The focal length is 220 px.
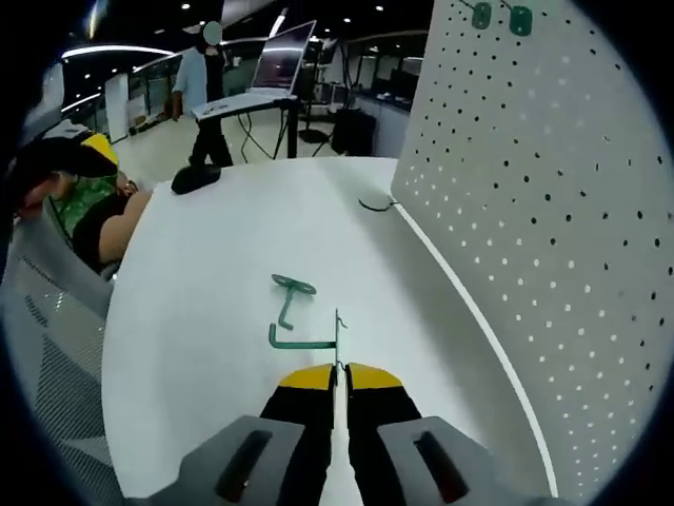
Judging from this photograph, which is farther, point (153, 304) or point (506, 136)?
point (153, 304)

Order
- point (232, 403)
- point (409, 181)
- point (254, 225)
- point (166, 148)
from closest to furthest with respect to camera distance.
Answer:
point (232, 403), point (254, 225), point (409, 181), point (166, 148)

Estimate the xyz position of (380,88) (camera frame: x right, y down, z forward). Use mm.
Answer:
(480, -2056, 2034)

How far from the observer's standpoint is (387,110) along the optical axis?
1870mm

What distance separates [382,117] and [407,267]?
231.7cm

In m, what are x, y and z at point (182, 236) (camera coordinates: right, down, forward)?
(-0.209, -0.032, 0.241)

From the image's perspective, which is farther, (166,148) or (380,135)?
(166,148)

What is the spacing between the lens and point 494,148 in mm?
153

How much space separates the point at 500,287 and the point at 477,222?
2.78 inches

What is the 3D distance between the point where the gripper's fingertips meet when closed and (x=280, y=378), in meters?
0.074

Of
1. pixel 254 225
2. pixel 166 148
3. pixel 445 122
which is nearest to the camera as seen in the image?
pixel 445 122

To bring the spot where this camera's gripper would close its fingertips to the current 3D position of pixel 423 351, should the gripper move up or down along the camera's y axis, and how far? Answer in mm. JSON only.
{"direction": "down", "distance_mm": 29}

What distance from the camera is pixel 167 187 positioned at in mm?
322

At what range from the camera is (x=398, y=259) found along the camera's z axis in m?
0.261

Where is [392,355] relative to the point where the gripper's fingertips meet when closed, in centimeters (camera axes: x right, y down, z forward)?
(3.4, 2.8, 5.1)

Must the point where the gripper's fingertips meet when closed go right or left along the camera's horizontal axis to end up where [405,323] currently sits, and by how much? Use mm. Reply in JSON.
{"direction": "right", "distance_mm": 52}

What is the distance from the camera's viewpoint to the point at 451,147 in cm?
20.5

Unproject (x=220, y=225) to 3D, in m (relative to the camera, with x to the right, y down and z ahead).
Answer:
(-0.159, -0.048, 0.264)

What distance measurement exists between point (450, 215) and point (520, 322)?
0.144m

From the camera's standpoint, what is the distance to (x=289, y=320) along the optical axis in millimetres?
190

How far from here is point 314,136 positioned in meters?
2.783

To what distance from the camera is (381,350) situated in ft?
0.597

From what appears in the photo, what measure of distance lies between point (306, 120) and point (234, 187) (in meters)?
3.409

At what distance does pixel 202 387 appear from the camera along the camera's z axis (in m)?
0.134

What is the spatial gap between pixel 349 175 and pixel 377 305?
0.903 feet

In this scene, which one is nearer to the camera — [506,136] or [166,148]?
[506,136]

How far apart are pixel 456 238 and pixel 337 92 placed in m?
4.977
